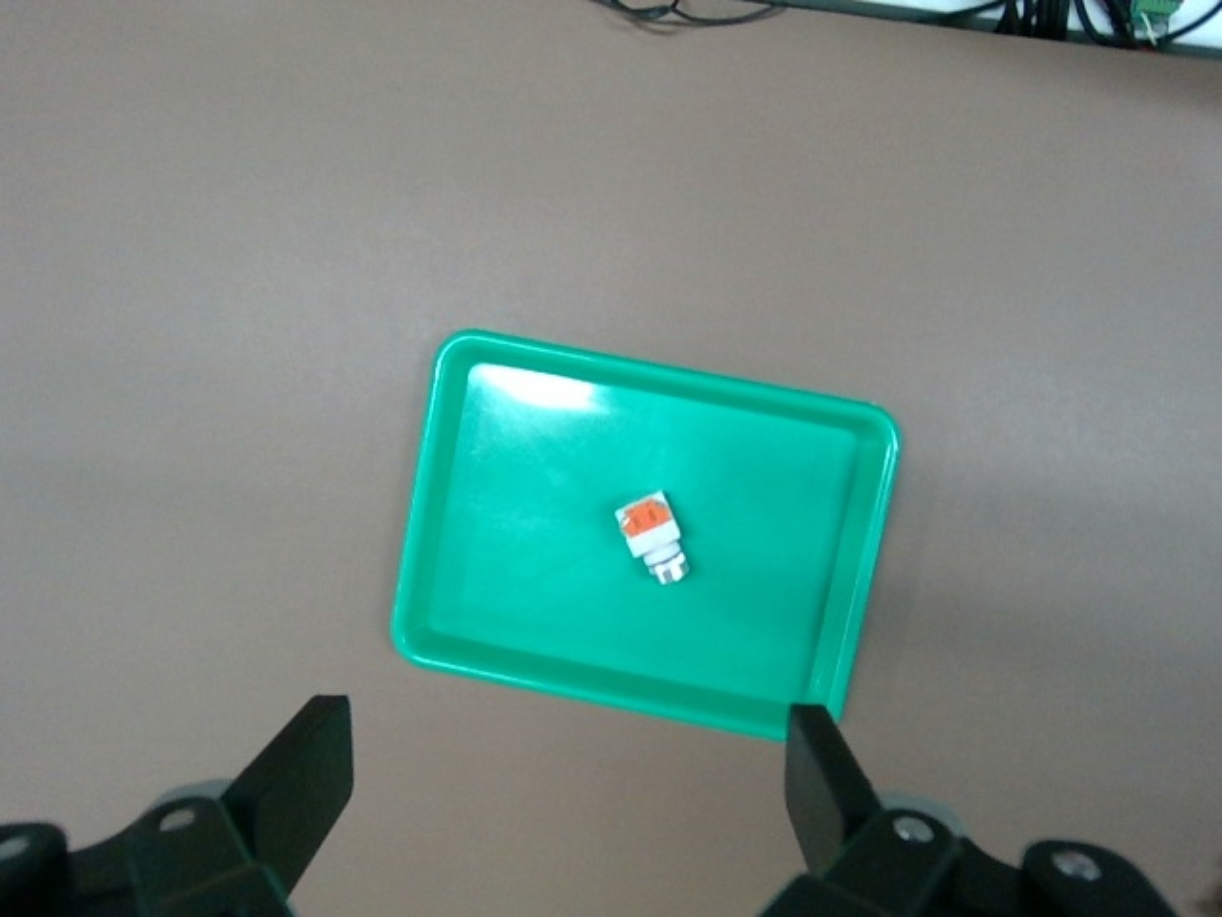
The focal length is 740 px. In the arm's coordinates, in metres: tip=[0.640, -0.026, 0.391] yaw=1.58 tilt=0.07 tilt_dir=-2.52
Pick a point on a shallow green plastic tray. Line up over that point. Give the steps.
Shallow green plastic tray: at (524, 591)
Where the gripper would land: (625, 540)
Error right in the image: about -0.079 m
Error up in the image: about -0.042 m
Image right, in the arm's axes = (cos(yaw), sin(yaw)) = (cos(1.58), sin(1.58)) = (-0.009, 1.000)
Image up, in the arm's axes = (-sin(yaw), cos(yaw)) = (-1.000, -0.009)
Move = error right * image right + error up * image up = -0.079 * (-0.009, 1.000) + (-0.042) * (-1.000, -0.009) = (0.043, -0.079) m
New position = tip + move = (0.640, -0.026) + (0.043, -0.079) = (0.683, -0.105) m
Distance to move = sqrt(0.043^2 + (-0.079)^2) = 0.090 m
Already lined up (within 0.02 m)? 0.090 >= 0.02, so no
